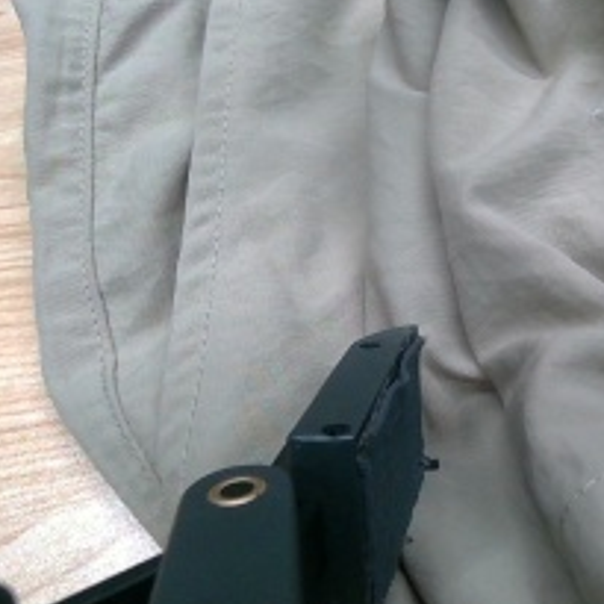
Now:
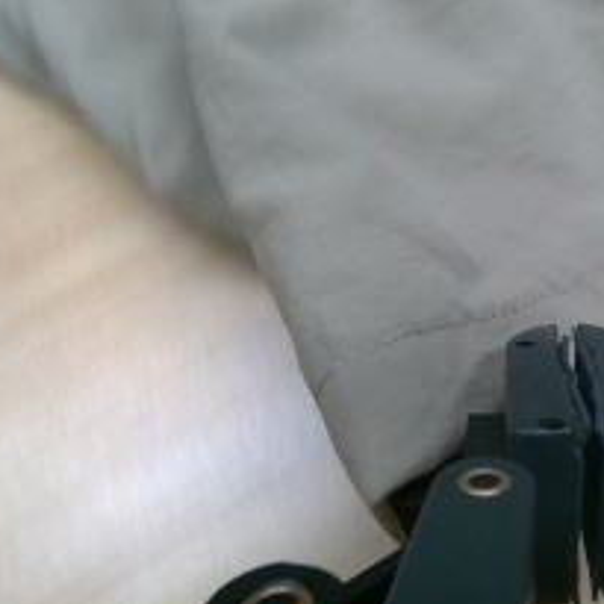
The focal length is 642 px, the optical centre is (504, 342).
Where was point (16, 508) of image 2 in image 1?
out of view
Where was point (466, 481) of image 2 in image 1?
on the gripper
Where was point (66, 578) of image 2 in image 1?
out of view
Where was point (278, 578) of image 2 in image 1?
on the gripper
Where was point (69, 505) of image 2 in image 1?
out of view
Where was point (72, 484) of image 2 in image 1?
out of view
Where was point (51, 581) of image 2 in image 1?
out of view
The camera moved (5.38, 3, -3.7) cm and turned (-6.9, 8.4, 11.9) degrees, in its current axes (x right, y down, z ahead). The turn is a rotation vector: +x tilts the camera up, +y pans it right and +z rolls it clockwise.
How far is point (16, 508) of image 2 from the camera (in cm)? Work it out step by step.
Match in image 1: out of view, so can't triangulate
Estimated depth ≈ 12.5 cm
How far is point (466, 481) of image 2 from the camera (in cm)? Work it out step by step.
Match in image 1: it moves with the camera, so can't triangulate
Estimated depth ≈ 7.3 cm
